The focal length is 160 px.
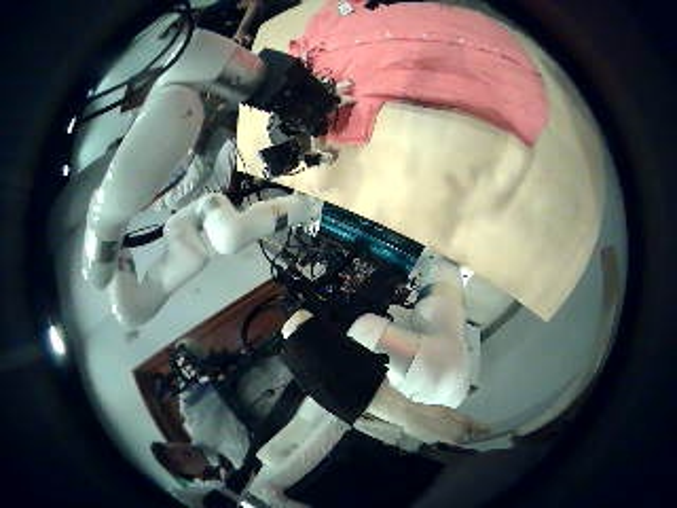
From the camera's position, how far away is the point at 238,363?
47.4cm

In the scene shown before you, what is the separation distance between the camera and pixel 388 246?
42.9 cm

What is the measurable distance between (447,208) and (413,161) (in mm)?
112

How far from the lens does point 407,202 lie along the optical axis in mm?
307

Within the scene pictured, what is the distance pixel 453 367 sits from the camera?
0.387ft

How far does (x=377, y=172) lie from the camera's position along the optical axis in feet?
1.040

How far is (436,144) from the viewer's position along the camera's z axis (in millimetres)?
226

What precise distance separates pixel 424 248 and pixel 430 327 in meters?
0.233

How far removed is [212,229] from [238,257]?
6.245 ft

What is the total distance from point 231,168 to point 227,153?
0.410ft

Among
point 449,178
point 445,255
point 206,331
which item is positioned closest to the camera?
point 449,178

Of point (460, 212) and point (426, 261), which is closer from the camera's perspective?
point (460, 212)

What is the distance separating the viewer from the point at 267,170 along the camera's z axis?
0.277m

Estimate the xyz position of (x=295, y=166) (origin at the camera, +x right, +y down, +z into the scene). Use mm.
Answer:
(-78, -170, 297)

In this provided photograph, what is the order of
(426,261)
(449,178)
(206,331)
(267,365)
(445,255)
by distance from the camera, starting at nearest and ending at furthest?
(449,178) → (445,255) → (426,261) → (267,365) → (206,331)

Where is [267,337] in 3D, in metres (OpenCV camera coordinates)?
(-0.275, 0.368, 0.588)

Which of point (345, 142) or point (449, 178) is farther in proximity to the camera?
point (345, 142)

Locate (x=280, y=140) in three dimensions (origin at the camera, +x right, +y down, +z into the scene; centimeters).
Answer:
(-10.8, -22.2, 27.6)

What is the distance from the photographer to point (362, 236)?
464 millimetres

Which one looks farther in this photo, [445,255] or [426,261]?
[426,261]

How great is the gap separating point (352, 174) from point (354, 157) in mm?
40

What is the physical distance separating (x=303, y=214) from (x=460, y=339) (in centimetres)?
46.7

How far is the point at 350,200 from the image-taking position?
1.259 feet
